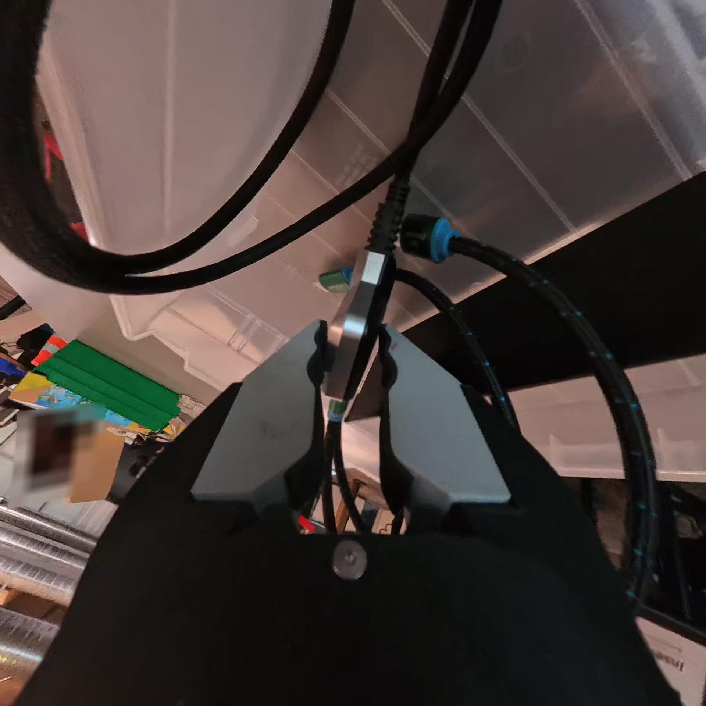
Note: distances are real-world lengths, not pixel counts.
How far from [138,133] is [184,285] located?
44 mm

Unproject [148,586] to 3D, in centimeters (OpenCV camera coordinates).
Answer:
(-3.4, 3.9, 4.9)

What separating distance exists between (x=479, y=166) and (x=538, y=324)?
7.3 centimetres

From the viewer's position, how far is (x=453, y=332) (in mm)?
164

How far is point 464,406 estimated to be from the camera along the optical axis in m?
0.086

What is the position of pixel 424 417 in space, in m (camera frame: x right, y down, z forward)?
(0.020, 0.018, 0.082)

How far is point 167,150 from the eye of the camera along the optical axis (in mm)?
93

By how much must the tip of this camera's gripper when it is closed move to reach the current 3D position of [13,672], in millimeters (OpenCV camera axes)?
(-3011, 2843, 2471)

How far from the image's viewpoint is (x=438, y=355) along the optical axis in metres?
0.170

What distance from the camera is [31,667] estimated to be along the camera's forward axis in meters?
2.649

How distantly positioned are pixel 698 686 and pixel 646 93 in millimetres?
713

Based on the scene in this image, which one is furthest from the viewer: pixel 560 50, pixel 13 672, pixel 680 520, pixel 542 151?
pixel 13 672

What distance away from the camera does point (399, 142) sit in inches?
5.23

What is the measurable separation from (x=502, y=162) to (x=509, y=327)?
0.227 feet

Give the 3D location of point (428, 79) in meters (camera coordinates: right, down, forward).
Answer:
(0.025, -0.093, 0.100)

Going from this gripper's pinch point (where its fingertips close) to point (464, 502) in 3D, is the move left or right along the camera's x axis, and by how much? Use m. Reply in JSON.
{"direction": "right", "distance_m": 0.024}

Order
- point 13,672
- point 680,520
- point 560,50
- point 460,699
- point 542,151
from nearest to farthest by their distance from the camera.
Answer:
point 460,699 → point 560,50 → point 542,151 → point 680,520 → point 13,672

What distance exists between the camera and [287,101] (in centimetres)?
13.1

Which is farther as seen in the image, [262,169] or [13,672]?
[13,672]

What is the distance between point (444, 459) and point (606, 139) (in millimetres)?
129

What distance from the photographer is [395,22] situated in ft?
0.340

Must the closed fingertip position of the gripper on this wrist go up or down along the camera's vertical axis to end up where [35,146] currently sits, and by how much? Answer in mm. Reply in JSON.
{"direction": "up", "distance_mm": 18}

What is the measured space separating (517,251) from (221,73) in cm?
14.3

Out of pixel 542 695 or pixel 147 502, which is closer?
pixel 542 695

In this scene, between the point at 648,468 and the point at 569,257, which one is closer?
the point at 648,468

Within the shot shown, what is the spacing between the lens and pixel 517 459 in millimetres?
71

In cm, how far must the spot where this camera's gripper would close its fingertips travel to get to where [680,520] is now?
224.9
